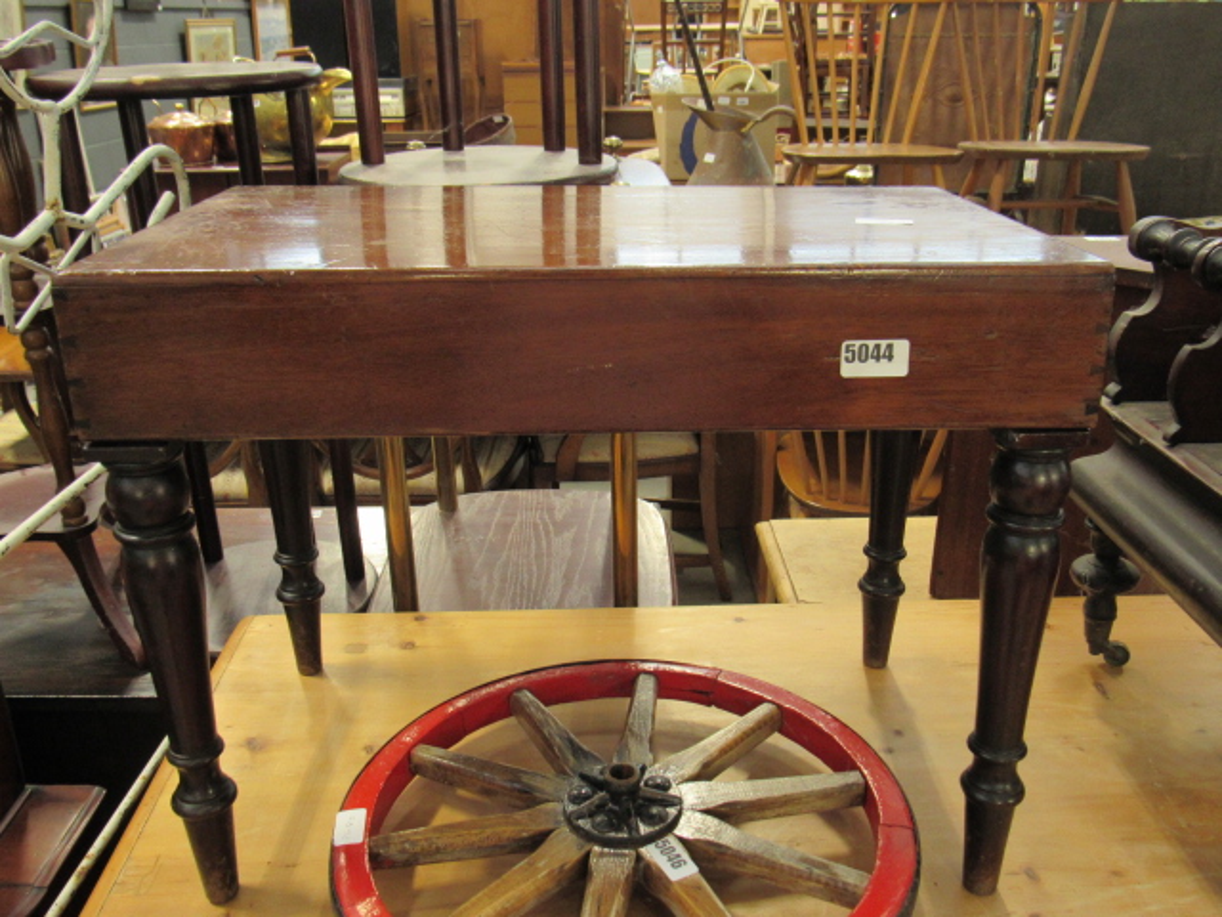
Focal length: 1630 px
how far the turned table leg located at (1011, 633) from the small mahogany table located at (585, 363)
It's about 299 mm.
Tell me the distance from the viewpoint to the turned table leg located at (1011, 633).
Approximately 959 mm.
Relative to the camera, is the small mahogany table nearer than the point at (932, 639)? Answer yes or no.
Yes
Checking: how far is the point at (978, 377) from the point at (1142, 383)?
It's about 274 mm.
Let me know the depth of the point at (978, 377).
It's about 917 mm away.
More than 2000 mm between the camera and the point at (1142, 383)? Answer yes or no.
No
